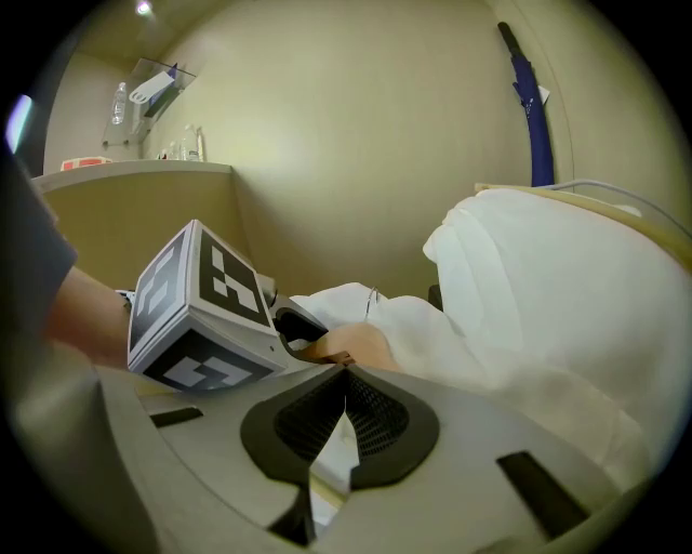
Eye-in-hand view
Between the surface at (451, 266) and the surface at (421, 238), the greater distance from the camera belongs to the surface at (421, 238).
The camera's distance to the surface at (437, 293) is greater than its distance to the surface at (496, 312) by 5.9 in.
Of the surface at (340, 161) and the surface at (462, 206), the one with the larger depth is the surface at (340, 161).
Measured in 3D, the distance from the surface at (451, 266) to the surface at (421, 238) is 8.7 in.
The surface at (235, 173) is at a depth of 15.2 in.
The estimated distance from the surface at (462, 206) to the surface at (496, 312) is 6.7 in.
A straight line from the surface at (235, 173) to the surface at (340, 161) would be 12.8 in long.
